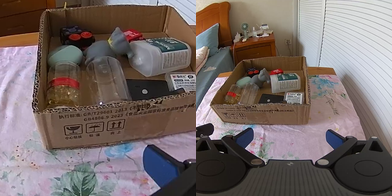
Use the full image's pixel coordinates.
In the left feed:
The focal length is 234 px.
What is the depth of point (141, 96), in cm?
31.0
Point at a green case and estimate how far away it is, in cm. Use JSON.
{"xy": [64, 55], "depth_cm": 36.0}
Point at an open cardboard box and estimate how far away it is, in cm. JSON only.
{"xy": [134, 122], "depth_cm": 25.7}
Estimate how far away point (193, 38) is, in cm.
33.8
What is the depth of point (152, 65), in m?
0.308
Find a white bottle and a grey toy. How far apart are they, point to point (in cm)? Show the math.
White bottle: pixel (162, 56), depth: about 30.7 cm
Grey toy: pixel (116, 45), depth: about 33.3 cm
Gap in the image plane: about 6.6 cm
Depth gap = 33.3 - 30.7 = 2.6 cm
Straight-line distance = sqrt(gap in the image plane^2 + depth gap^2) = sqrt(6.6^2 + 2.6^2) = 7.1 cm
